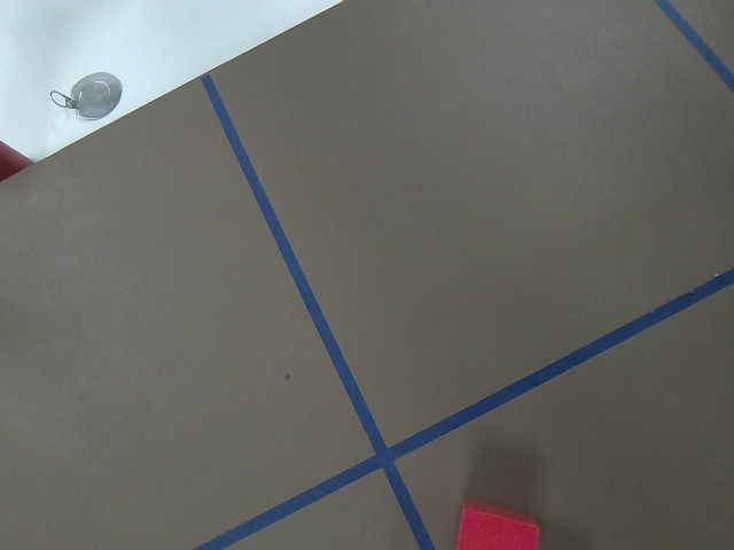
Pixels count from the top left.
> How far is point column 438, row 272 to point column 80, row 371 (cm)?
32.5 cm
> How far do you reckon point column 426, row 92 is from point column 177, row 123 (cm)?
24.3 cm
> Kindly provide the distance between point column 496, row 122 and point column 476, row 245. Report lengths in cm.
11.6 cm
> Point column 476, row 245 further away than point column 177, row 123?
Nope
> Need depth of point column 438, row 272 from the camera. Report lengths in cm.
44.5 cm
